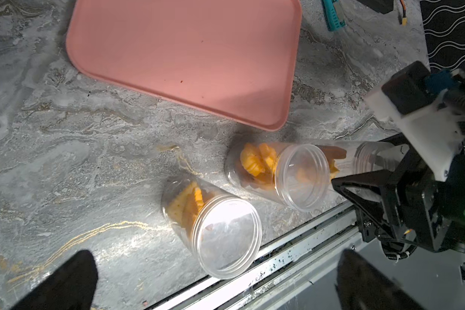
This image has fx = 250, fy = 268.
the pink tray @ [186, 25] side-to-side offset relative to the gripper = Left 40 millimetres
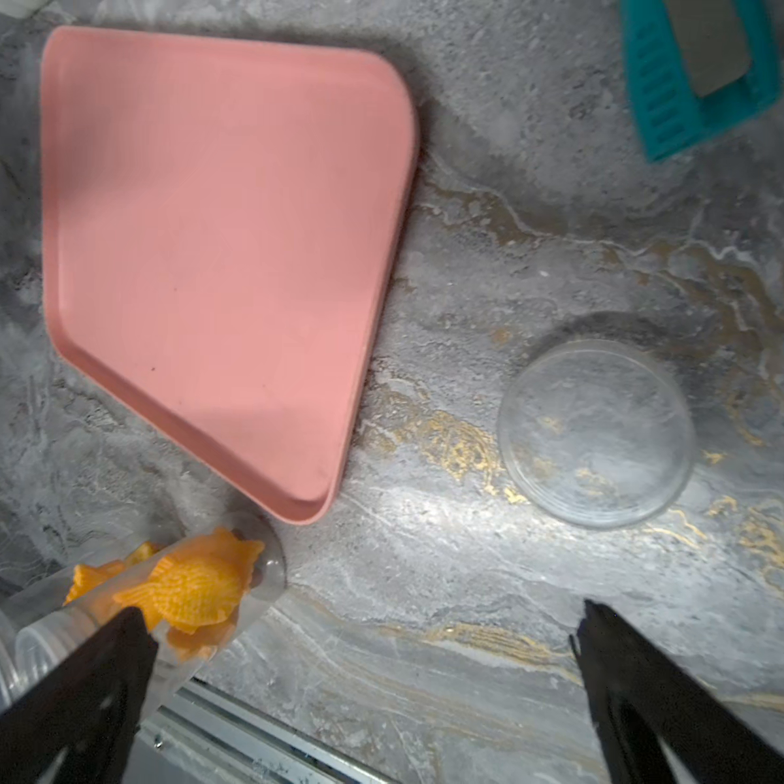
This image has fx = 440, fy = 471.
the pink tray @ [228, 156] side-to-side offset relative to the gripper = Left 80 millimetres
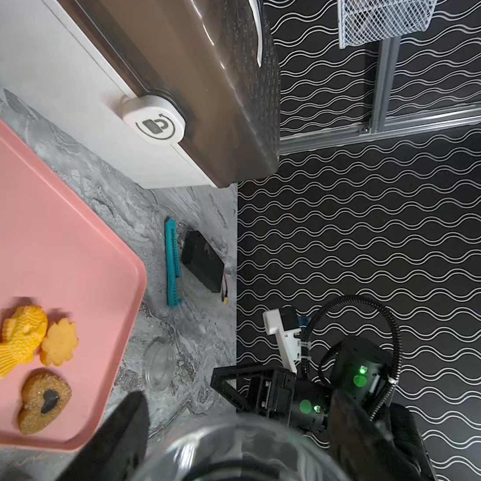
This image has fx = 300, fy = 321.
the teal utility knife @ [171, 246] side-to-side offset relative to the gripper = Left 117 millimetres
